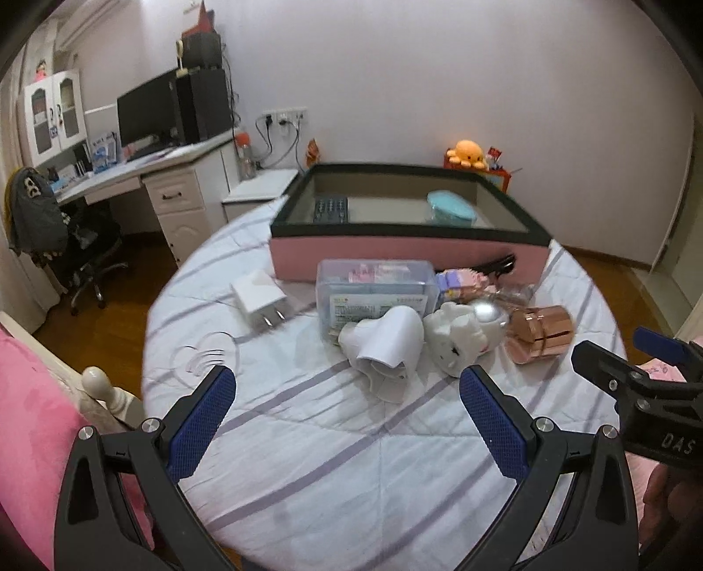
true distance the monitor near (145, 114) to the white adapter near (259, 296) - 164.7 cm
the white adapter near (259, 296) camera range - 23.2 cm
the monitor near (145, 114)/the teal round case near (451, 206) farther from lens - the monitor
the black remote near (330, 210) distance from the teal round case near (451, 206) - 15.6 cm
